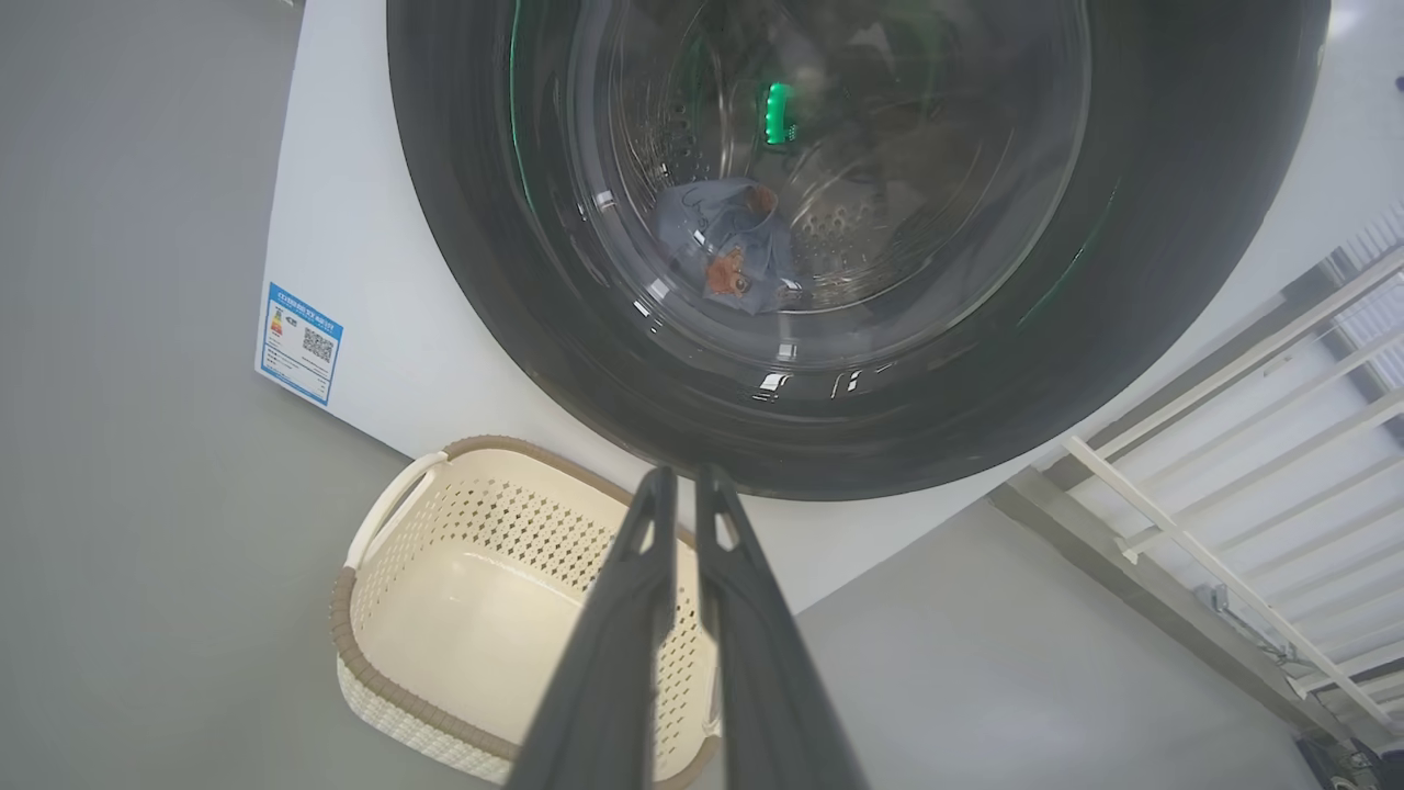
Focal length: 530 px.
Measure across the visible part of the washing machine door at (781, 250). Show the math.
True span ≈ 47.7 cm
Edges: (440, 250), (1244, 250)
Apparent span = 1244 - 440 = 804 px
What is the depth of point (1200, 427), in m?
1.400
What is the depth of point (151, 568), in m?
0.374
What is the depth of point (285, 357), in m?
0.478
